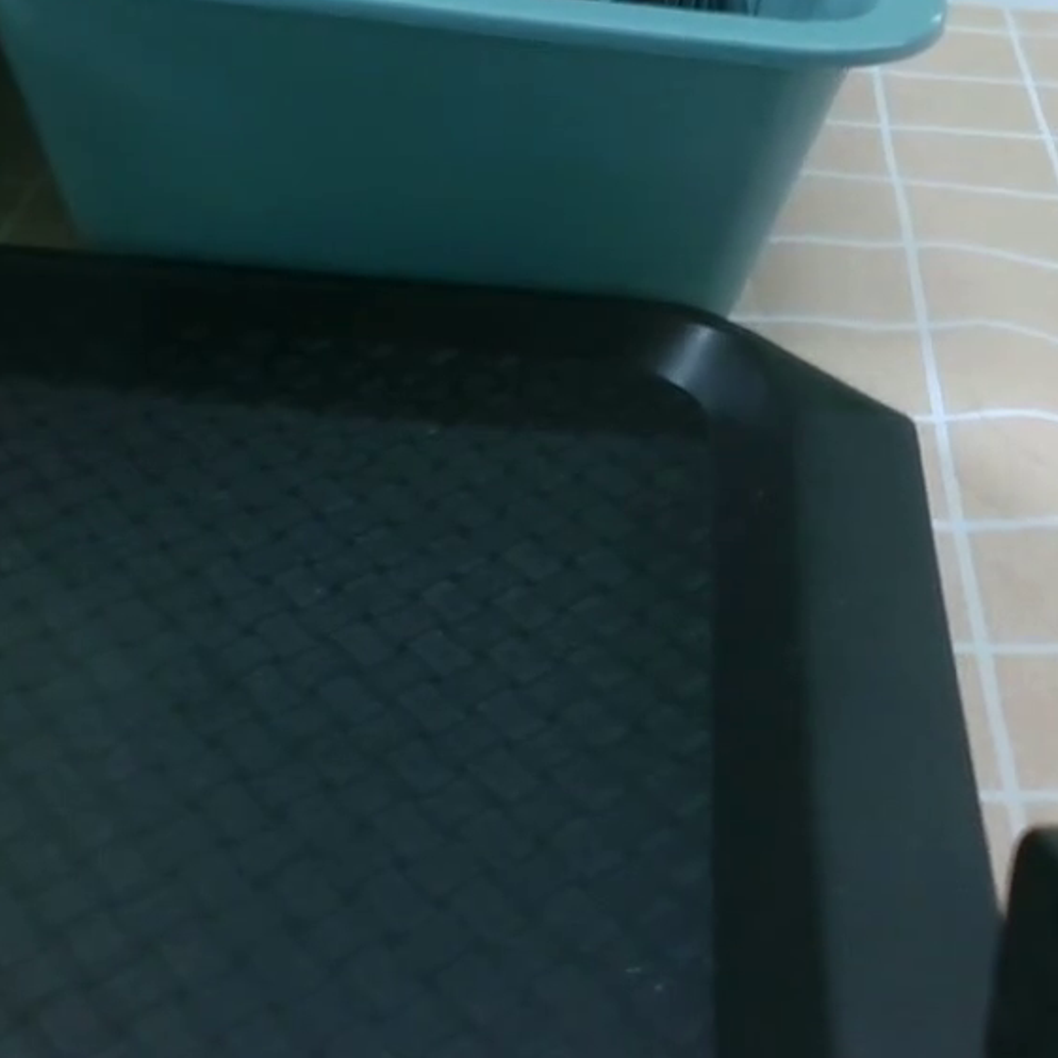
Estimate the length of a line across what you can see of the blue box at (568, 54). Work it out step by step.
Actual size ≈ 20.2 cm
Endpoints: (8, 54), (909, 54)
Size in pixels = 909 − 8 = 901 px
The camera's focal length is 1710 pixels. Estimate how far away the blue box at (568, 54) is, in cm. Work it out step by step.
Distance from the camera = focal length × actual size ÷ size in pixels = 1710 × 20.2 ÷ 901 = 38.3 cm
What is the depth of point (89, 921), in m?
0.286
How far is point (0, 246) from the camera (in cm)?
43.3
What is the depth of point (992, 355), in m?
0.439
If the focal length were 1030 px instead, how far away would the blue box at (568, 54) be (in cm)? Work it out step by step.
Distance from the camera = focal length × actual size ÷ size in pixels = 1030 × 20.2 ÷ 901 = 23.1 cm
